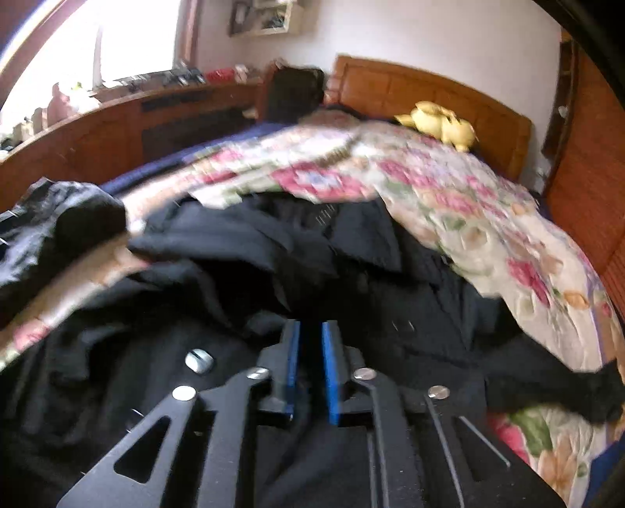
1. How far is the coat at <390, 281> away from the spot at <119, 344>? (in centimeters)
My estimate is 27.7 centimeters.
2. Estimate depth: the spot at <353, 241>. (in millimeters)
Estimated at 274 millimeters.
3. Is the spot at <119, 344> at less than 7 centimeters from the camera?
no
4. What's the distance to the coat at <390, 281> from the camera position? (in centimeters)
25.3 centimeters from the camera.
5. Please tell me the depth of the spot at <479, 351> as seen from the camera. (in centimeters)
It's roughly 18.6 centimeters from the lens.
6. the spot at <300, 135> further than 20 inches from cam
yes
